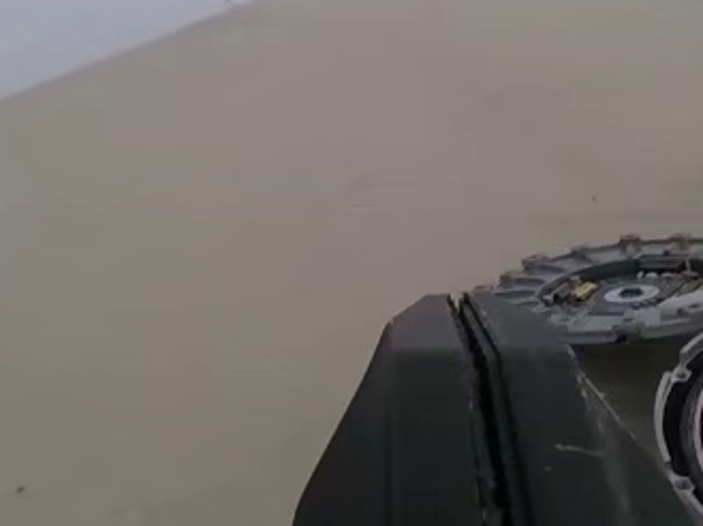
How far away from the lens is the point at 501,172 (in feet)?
1.185

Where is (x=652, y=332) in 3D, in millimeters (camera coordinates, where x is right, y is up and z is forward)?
(75, -18, 206)

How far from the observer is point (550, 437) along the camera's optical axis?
0.067 m

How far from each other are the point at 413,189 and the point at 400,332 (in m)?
0.278

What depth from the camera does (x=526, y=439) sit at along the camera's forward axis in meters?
0.066

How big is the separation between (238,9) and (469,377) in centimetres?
75.8

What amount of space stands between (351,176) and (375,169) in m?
0.012

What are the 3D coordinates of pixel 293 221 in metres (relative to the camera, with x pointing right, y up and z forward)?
(-0.025, 0.017, 0.353)

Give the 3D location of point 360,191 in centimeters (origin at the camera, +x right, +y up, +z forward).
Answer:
(0.3, 3.1, 36.7)

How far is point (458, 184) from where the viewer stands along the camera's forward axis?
357 millimetres

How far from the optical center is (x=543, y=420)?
6.8cm

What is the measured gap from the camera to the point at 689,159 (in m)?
0.343

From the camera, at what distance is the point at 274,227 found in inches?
13.76

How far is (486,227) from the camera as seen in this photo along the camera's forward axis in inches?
12.56

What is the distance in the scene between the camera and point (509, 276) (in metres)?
0.242
